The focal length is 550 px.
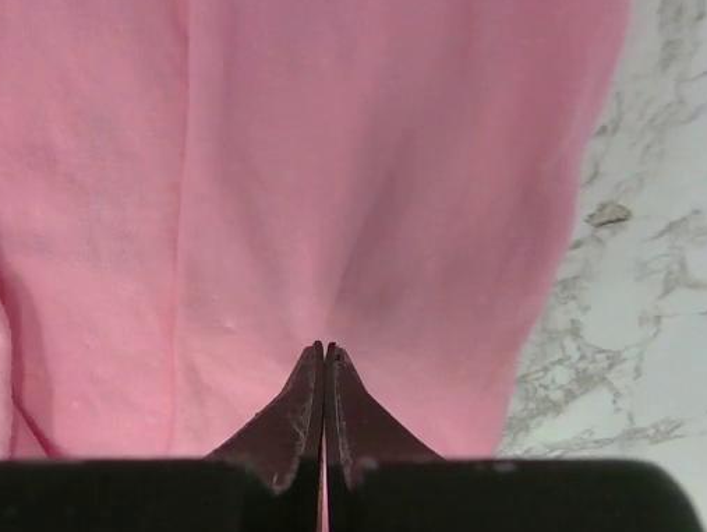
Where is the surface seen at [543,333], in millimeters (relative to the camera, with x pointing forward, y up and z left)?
(176, -22, -61)

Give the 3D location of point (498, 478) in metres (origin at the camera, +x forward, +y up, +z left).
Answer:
(0.033, -0.013, -0.009)

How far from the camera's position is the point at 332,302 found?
0.159 m

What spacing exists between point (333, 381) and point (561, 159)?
0.086m

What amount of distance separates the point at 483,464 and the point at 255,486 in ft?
0.052

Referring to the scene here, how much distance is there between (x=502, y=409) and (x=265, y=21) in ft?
0.470

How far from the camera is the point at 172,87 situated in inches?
5.11

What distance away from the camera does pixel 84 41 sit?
0.123 meters

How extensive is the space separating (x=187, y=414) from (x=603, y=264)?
0.453 feet

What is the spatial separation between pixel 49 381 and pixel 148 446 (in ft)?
0.130

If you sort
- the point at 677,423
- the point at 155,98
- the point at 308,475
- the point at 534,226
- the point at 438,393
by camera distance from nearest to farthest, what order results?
the point at 308,475 < the point at 155,98 < the point at 534,226 < the point at 438,393 < the point at 677,423

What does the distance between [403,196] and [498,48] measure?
42mm

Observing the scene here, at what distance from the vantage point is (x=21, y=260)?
0.482 feet

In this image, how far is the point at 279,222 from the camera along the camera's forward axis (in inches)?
5.76

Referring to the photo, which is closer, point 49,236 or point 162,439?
point 49,236

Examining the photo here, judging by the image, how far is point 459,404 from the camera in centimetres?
18.4

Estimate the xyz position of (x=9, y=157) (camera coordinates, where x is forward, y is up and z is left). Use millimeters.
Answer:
(133, 27, 87)

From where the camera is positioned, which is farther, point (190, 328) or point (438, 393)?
point (438, 393)

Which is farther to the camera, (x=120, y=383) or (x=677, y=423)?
(x=677, y=423)

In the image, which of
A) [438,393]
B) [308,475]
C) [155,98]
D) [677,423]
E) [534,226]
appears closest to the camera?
[308,475]

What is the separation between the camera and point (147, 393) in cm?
17.3

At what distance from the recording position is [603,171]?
15.1 cm

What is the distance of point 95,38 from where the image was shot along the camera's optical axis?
123mm
